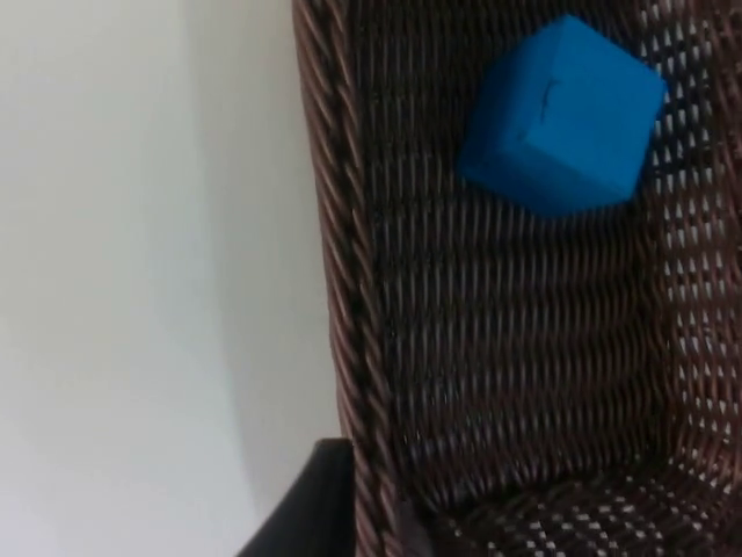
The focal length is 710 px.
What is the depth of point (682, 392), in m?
0.320
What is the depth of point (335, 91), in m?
0.222
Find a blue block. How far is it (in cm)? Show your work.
Pixel: (564, 117)
Edges: (532, 211), (595, 30)
Apparent size = √((595 − 532)² + (211 − 30)²) = 192 px
True size ≈ 7.3 cm
Distance from the camera = focal length × true size ÷ apparent size = 710 × 7.3 ÷ 192 = 27.0 cm
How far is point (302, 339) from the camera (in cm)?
28.7
